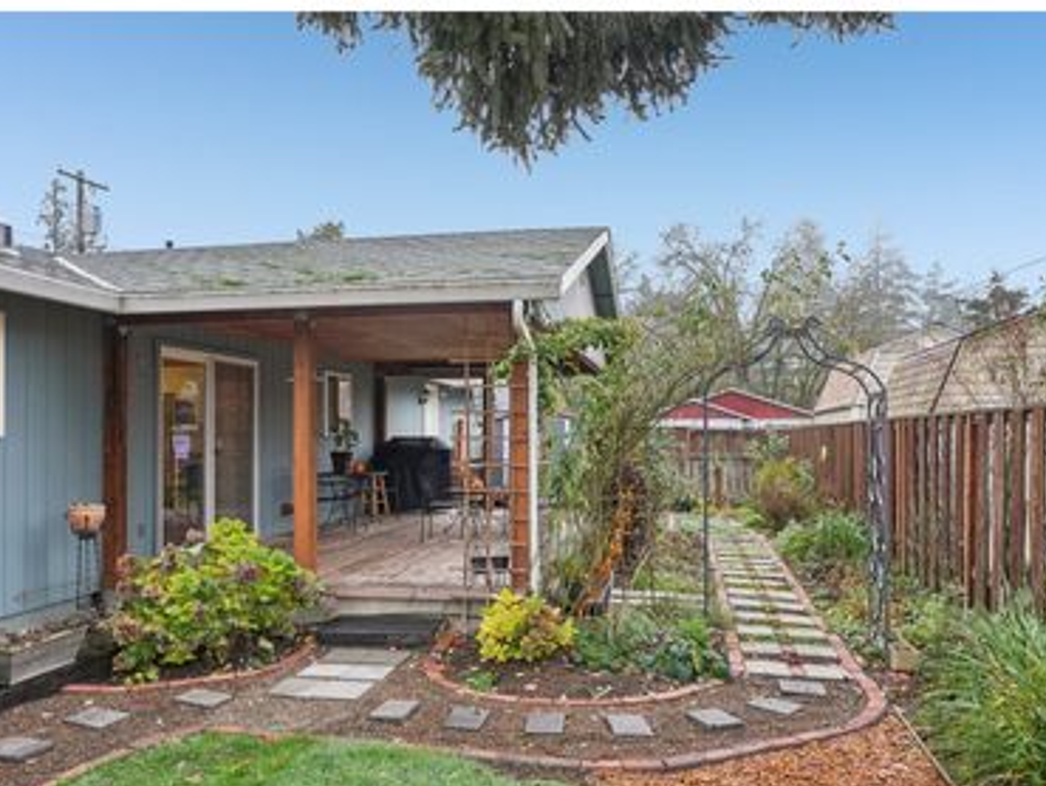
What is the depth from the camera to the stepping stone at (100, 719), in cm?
450.6
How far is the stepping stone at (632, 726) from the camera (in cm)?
430.1
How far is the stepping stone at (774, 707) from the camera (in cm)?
468.8
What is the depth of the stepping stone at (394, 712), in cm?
450.8
